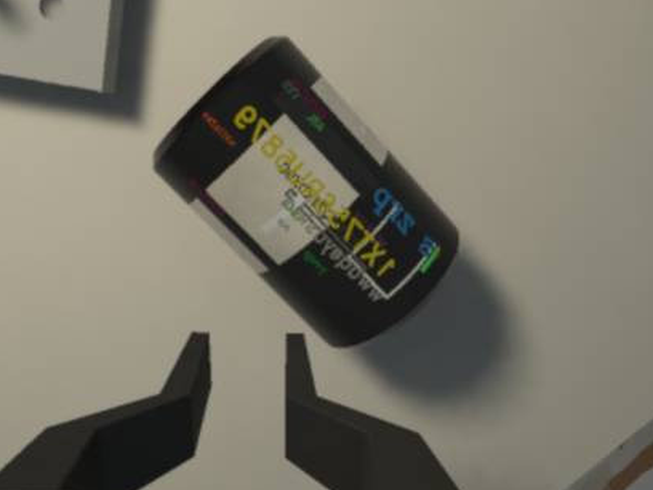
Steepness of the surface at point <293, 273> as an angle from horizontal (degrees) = 37
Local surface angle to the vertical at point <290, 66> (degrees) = 39
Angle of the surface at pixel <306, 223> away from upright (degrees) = 82
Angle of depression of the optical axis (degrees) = 75
